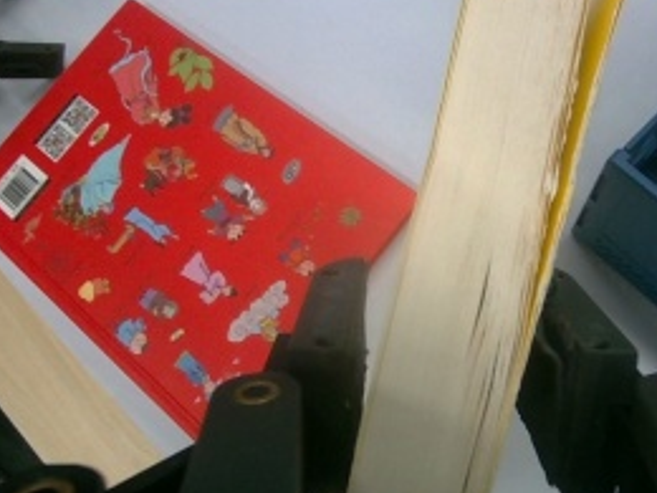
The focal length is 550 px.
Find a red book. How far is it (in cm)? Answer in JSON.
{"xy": [168, 195], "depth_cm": 32.0}
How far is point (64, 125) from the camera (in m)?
0.34
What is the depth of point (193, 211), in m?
0.32
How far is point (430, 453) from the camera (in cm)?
7.4
